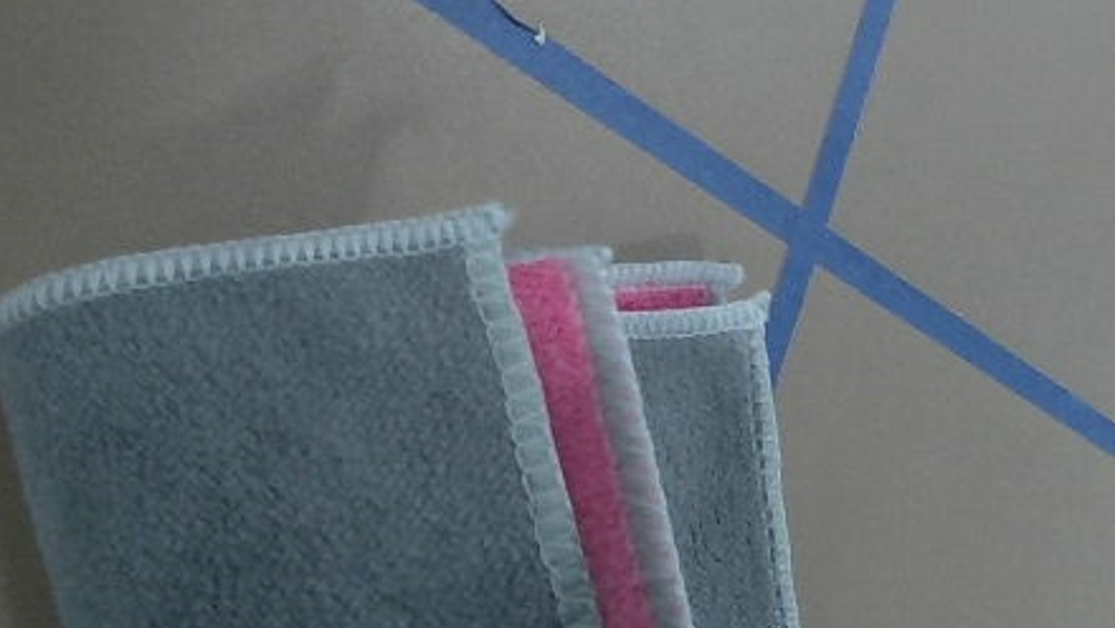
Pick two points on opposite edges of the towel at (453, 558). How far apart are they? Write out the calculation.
Actual size ≈ 12.2 cm
Edges: (61, 616), (707, 521)
Size in pixels = √((707 − 61)² + (616 − 521)²) = 653 px
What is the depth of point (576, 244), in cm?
25.7
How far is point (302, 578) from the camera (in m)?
0.193
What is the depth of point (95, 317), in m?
0.189
